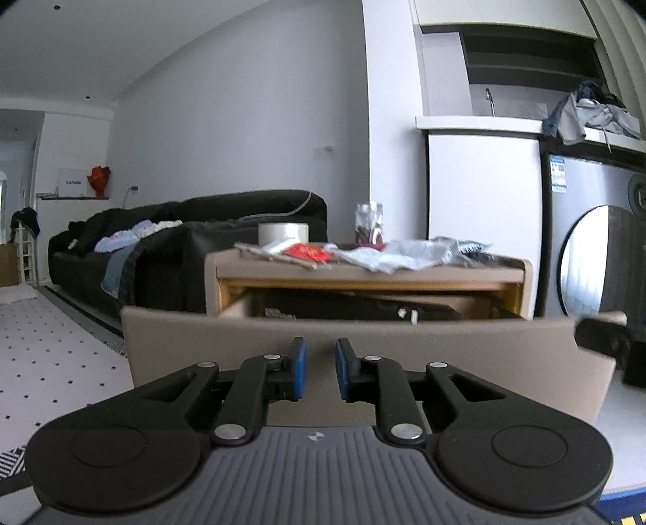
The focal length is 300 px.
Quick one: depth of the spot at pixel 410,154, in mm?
~1147 mm
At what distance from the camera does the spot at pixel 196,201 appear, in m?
~1.953 m
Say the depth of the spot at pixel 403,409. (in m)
~0.068 m
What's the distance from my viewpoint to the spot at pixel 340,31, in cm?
~157.0 cm
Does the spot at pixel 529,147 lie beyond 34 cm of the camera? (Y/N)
Y
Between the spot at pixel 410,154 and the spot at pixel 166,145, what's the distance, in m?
~2.404 m
